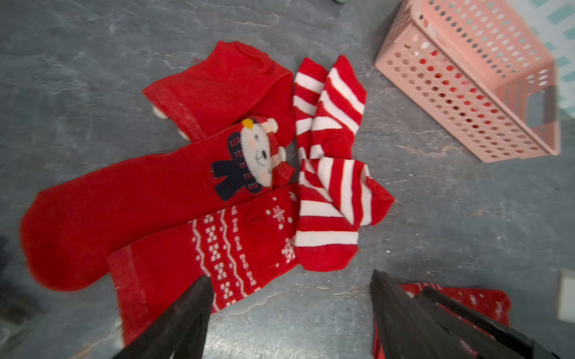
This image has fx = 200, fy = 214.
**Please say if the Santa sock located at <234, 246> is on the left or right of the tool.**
Left.

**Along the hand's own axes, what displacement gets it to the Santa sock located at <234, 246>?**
0.054 m to the left, 0.059 m down, 0.083 m forward.

